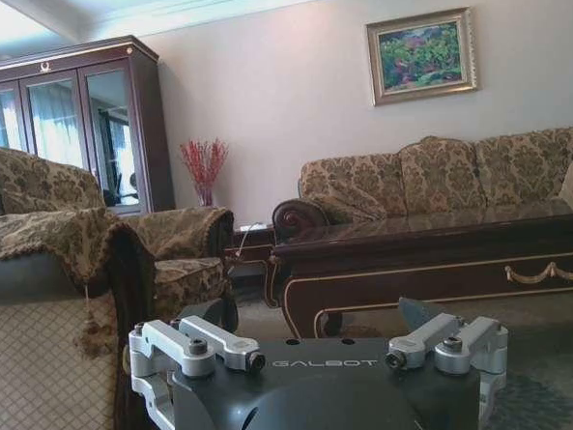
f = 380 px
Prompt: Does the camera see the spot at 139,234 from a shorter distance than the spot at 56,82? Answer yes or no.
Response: Yes.

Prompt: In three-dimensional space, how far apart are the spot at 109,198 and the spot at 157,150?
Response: Roughly 0.54 m.

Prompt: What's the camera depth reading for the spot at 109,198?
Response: Roughly 3.02 m.

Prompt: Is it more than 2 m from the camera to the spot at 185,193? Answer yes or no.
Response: Yes.

